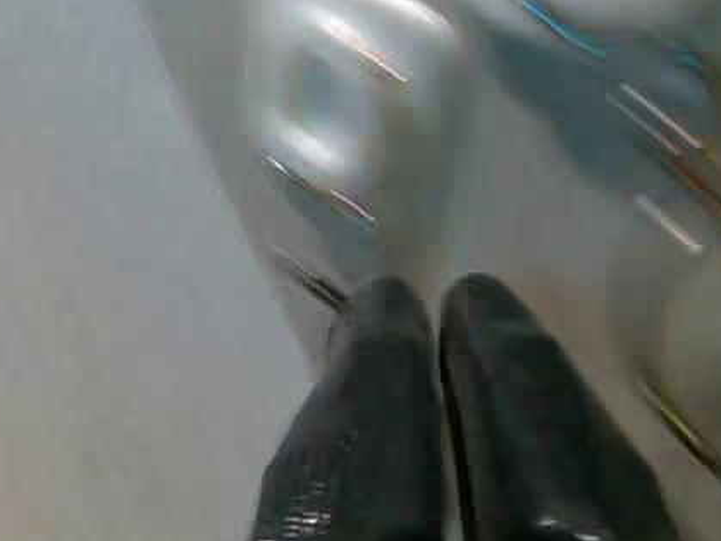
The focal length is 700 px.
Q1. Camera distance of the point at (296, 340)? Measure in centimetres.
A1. about 16.5 centimetres

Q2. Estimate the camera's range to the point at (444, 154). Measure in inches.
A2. about 4.1 inches

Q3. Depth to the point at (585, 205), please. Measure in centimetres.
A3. about 8.8 centimetres

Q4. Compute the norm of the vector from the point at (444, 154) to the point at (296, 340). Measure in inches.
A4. about 3.0 inches

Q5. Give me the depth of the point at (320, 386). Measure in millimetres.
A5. about 76 millimetres

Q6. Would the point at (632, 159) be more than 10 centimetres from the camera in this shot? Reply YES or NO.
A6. NO

